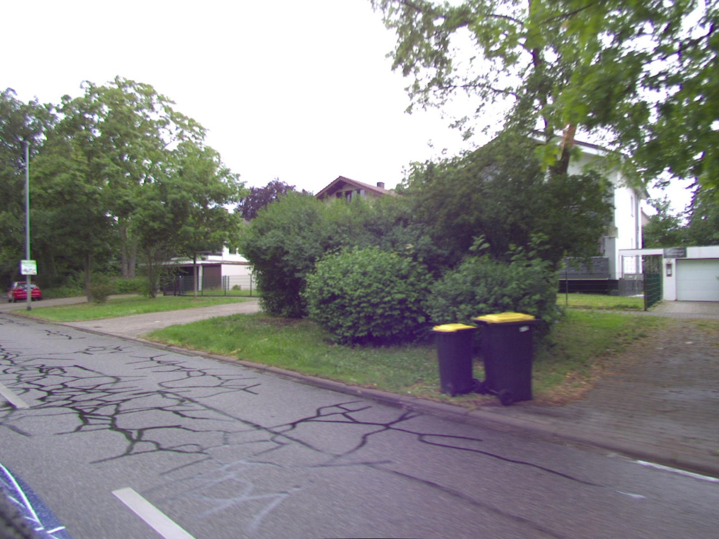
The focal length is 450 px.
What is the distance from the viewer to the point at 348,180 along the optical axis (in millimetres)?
37581

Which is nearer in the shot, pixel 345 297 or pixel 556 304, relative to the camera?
pixel 556 304

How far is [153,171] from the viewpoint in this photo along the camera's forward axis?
25.1 m

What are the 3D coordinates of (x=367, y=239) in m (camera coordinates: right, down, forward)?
(0.19, -0.69, 10.65)

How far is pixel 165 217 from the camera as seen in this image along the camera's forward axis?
2308 centimetres

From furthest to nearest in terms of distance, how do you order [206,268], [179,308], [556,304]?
[206,268] > [179,308] > [556,304]

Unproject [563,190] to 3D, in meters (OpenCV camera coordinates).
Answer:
(4.08, -1.53, 8.80)

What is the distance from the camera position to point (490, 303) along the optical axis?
741 cm

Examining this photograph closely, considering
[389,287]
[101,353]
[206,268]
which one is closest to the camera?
[389,287]

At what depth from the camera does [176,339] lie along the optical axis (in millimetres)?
11253

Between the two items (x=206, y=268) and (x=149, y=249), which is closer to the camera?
(x=149, y=249)

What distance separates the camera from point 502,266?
25.6ft

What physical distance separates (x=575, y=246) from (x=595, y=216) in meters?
1.14

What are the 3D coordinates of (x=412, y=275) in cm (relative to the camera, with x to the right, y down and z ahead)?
(105, 10, 881)

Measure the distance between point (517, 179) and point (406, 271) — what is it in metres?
2.83

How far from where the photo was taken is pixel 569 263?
10577 millimetres

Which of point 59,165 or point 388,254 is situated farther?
point 59,165

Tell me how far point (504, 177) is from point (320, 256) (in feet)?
15.2

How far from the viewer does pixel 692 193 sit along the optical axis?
168ft

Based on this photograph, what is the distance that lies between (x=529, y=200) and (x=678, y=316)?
316 inches

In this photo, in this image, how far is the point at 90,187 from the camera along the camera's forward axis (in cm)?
2456

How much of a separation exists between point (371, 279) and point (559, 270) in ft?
11.1

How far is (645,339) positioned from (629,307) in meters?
6.67
